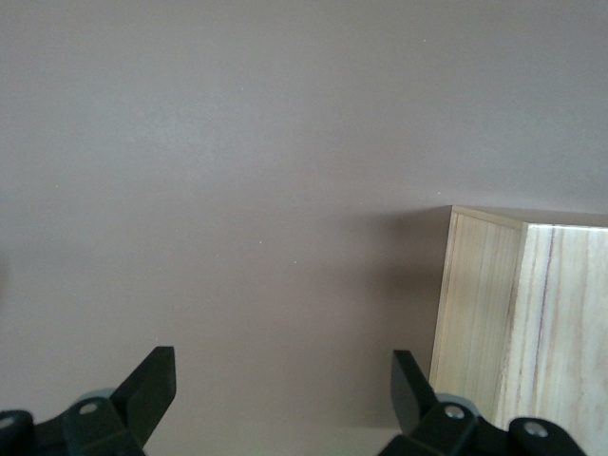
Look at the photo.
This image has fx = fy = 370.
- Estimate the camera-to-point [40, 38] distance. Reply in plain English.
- 56.6 cm from the camera.
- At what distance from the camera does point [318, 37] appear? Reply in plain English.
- Close to 56.4 cm.
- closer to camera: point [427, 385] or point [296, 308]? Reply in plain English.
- Point [427, 385], by the look of it.
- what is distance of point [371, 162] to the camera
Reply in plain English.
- It's 59.3 cm away.
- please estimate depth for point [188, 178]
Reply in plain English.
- Close to 59.8 cm.
